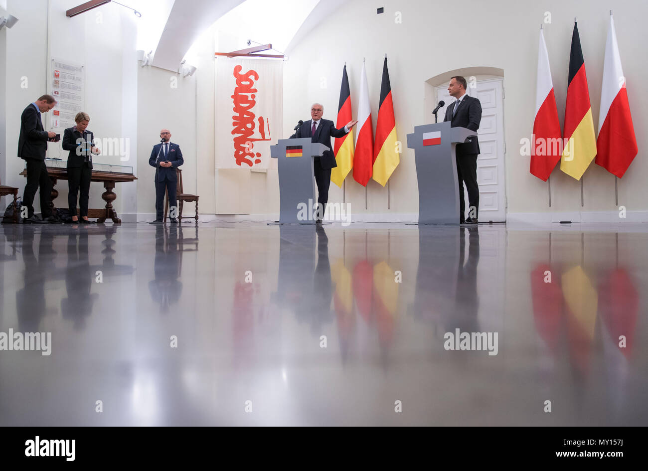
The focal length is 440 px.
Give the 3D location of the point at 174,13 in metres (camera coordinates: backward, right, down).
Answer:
(-5.61, -1.90, -2.83)

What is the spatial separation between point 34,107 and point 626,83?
637 cm

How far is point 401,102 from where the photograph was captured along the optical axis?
21.0 ft

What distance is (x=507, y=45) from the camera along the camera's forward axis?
222 inches

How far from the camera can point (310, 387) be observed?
8.7 inches

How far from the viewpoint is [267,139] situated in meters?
6.87

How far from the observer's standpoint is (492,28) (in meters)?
5.73

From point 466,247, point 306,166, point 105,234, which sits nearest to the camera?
point 466,247

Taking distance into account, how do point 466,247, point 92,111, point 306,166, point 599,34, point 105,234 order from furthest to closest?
point 92,111, point 599,34, point 306,166, point 105,234, point 466,247

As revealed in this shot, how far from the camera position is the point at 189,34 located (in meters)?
5.98

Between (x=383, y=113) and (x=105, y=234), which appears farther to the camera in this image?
(x=383, y=113)

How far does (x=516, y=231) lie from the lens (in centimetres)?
246

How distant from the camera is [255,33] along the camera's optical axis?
291 inches

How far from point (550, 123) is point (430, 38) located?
2.10 meters

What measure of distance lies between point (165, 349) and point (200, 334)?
0.03 meters

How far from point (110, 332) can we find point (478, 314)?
292 millimetres

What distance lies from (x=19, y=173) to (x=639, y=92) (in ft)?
23.8

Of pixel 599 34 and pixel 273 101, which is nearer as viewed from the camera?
pixel 599 34

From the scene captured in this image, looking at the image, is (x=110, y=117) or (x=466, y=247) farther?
(x=110, y=117)

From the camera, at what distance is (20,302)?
0.44 m

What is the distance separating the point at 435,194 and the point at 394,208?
2884 millimetres

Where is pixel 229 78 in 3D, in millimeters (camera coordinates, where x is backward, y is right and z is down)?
(-6828, -1475, -2431)

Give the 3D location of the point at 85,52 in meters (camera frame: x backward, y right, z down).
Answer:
(-5.95, -3.22, -2.48)
